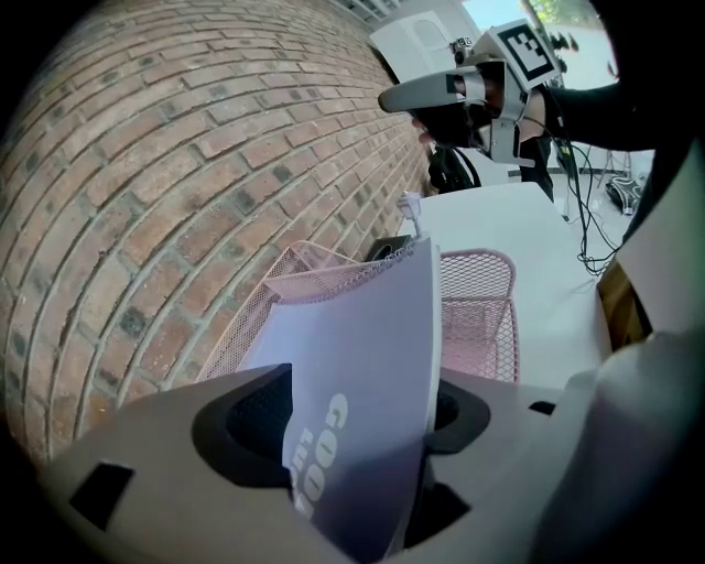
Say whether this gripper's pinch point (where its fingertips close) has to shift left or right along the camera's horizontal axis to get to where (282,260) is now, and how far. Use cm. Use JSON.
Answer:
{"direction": "left", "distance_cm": 13.5}

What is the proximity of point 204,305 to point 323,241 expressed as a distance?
274 mm

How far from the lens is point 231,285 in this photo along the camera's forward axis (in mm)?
241

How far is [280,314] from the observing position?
0.266 m

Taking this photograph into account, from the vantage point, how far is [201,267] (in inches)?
8.02

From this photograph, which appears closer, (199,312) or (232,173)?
(199,312)

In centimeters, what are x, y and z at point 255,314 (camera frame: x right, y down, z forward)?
(-16.5, 5.6, 26.6)

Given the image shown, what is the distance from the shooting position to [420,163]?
40.21 inches

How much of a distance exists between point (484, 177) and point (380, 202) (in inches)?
51.03

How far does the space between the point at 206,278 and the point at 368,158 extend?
0.620 metres

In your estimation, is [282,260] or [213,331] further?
[282,260]

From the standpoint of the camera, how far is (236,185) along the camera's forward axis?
232 mm

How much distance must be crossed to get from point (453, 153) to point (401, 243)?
0.803m

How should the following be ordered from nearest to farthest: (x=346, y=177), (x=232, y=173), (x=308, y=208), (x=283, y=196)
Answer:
(x=232, y=173) < (x=283, y=196) < (x=308, y=208) < (x=346, y=177)

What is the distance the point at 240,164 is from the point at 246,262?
182mm

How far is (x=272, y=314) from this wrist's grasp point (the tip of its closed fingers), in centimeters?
22.3

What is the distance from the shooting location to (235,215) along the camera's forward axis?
0.238 meters

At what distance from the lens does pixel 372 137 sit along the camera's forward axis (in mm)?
551

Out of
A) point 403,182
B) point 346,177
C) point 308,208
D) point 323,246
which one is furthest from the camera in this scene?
point 403,182

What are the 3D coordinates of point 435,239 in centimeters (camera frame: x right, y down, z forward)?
(29.8, -14.9, 52.8)

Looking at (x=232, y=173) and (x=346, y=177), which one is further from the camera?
(x=346, y=177)

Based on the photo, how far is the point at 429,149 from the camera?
3.868ft

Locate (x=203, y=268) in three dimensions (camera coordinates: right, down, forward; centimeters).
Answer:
(-22.3, -2.2, 20.7)

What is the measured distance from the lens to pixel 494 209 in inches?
18.44

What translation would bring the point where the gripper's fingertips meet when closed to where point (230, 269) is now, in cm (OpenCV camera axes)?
(-20.2, -7.5, 12.9)

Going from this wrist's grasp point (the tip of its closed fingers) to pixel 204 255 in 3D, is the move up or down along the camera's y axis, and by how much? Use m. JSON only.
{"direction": "up", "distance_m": 0.096}

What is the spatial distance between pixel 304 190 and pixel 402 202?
0.918 ft
